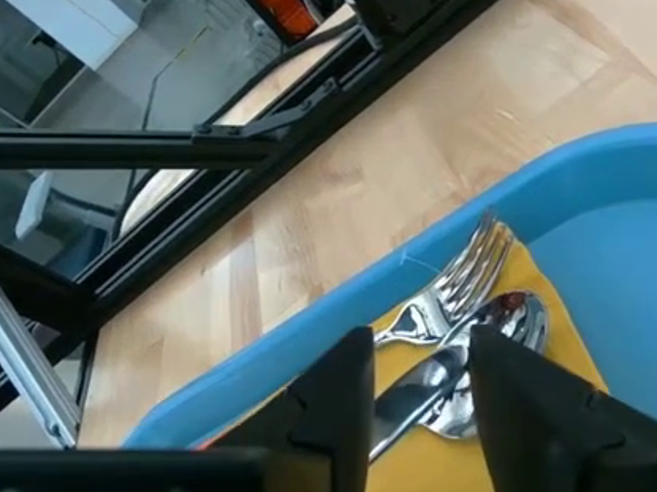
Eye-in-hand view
Relative to the camera, pixel (423, 146) sits at a depth of 12 inches.
The estimated depth of pixel (654, 65) from the camera is 8 inches.
In the comparison between pixel (489, 290) and pixel (368, 290), the closer to the camera is pixel (489, 290).
Between pixel (393, 296) and pixel (640, 306), the more distant from the lens is pixel (393, 296).
